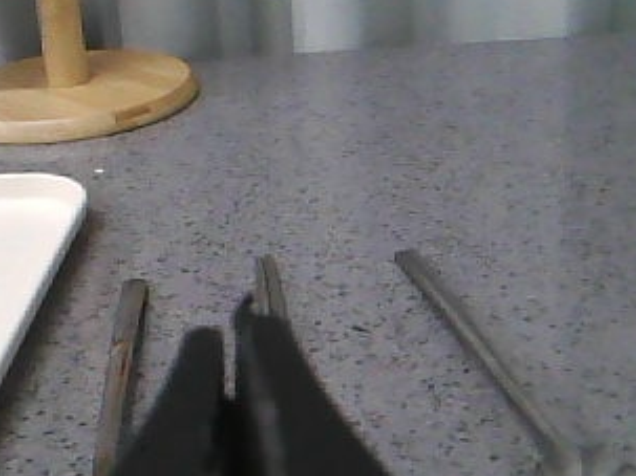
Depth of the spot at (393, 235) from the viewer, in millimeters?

Approximately 416 mm.

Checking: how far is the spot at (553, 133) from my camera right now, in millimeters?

Approximately 515 mm.

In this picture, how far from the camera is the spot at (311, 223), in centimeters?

Approximately 42.9 cm.

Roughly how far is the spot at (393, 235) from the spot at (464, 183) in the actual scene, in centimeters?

Approximately 6.2 cm.

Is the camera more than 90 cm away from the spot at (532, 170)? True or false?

False.

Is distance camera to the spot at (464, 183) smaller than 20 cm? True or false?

False.

